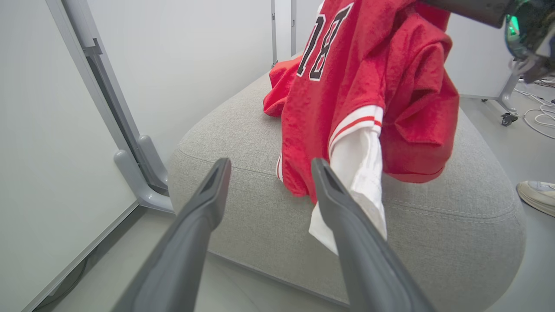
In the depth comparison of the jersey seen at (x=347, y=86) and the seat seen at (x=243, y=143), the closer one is the jersey.
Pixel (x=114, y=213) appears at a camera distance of 555 mm.
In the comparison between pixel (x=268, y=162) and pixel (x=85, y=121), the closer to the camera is pixel (x=268, y=162).
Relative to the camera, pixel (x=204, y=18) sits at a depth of 757 mm.
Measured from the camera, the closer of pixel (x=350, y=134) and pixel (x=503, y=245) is pixel (x=350, y=134).
